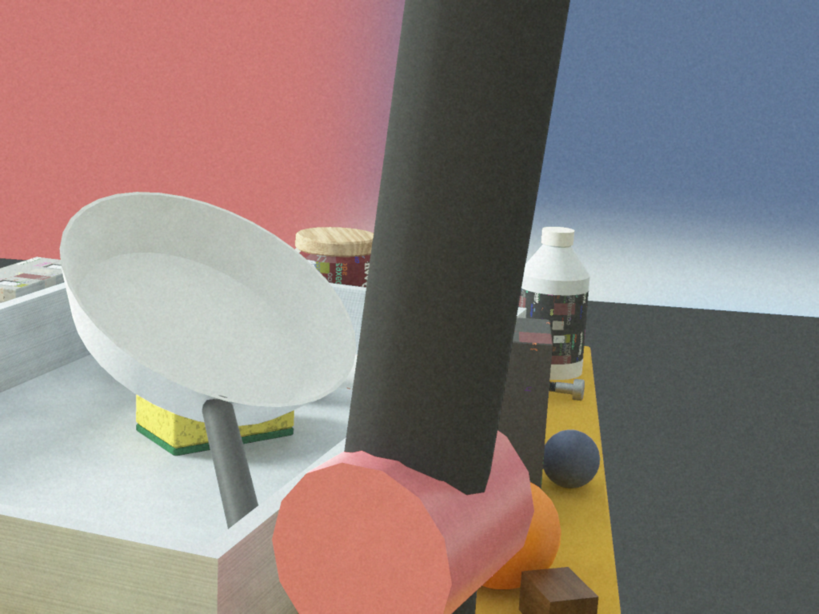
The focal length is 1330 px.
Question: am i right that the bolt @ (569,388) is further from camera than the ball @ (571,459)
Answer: Yes.

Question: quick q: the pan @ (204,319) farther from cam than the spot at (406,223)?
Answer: Yes.

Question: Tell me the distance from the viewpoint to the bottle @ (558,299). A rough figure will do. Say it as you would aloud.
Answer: One hundred twenty-three centimetres.

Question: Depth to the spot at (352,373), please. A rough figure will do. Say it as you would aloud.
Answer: One hundred eleven centimetres.

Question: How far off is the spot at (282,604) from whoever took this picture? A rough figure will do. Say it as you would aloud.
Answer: Seventy-four centimetres.

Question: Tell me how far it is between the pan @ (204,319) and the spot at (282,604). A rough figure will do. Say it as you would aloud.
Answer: Thirty-six centimetres.

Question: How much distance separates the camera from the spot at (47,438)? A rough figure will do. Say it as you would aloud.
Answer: One hundred one centimetres.

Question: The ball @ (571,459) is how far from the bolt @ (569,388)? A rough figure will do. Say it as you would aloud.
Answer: Twenty-four centimetres.

